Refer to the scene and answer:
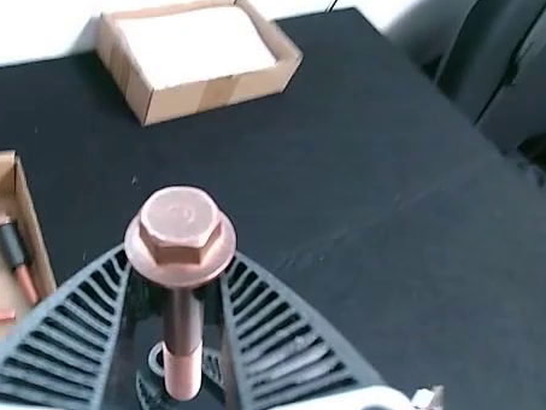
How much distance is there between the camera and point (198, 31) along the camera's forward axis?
22.27 inches

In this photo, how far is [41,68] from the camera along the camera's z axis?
0.512m

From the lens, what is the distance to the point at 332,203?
54.9 centimetres

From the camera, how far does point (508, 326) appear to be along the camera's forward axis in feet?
1.771

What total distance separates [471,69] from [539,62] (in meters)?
0.116

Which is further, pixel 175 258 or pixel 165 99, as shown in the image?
pixel 165 99

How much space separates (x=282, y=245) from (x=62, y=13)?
0.303 m

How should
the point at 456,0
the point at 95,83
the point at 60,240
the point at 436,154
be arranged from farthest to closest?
1. the point at 456,0
2. the point at 436,154
3. the point at 95,83
4. the point at 60,240

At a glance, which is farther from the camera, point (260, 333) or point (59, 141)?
point (59, 141)

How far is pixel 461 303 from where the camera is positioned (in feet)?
1.755

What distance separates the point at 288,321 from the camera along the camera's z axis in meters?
0.097

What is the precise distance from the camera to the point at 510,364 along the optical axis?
1.688 ft

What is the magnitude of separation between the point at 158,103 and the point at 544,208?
1.511 ft

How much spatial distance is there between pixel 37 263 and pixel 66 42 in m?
0.253

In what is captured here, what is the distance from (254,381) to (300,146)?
503mm

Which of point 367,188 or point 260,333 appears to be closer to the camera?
point 260,333

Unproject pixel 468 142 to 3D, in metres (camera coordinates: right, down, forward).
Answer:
(0.238, -0.077, 0.682)

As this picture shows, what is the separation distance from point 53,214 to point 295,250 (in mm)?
213

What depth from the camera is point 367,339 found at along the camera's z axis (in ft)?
1.560

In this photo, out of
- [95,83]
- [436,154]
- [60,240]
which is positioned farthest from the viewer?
[436,154]

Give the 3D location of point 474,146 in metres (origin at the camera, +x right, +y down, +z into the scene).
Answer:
(0.245, -0.072, 0.683)

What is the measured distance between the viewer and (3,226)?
397 mm

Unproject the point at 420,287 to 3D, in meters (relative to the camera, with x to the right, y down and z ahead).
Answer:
(0.137, 0.077, 0.527)
